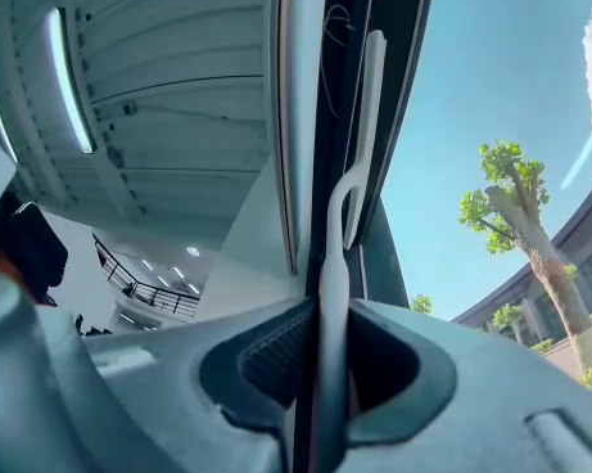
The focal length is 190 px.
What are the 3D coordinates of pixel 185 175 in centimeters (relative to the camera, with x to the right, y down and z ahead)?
(-95.3, -48.0, 153.1)

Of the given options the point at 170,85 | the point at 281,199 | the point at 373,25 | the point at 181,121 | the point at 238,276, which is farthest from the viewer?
the point at 181,121

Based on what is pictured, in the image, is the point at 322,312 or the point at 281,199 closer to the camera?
the point at 322,312

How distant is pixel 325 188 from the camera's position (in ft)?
0.818

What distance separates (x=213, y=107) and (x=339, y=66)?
128.6 cm

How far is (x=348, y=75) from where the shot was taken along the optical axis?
132mm

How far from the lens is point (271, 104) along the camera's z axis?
168 mm

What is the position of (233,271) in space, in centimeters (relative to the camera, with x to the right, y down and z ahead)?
(-14.8, 8.4, 46.2)

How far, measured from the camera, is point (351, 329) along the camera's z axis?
0.100m

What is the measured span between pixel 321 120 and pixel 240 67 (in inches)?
44.38

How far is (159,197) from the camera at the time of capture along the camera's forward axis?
5.810 feet

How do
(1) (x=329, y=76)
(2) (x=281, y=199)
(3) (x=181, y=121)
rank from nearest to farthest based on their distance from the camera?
(1) (x=329, y=76)
(2) (x=281, y=199)
(3) (x=181, y=121)

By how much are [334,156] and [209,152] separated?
141.9 cm

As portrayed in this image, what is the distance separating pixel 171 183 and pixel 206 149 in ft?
1.873

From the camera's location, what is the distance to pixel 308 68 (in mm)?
147

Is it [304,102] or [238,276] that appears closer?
[304,102]

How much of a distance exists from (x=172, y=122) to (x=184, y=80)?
0.332 metres

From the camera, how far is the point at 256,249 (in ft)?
1.630

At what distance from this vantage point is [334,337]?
98mm

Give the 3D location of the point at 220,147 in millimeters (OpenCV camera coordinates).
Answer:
(-565, -616, 1287)

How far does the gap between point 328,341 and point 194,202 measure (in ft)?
6.393

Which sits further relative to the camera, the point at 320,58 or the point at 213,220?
the point at 213,220

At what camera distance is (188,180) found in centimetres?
156.7
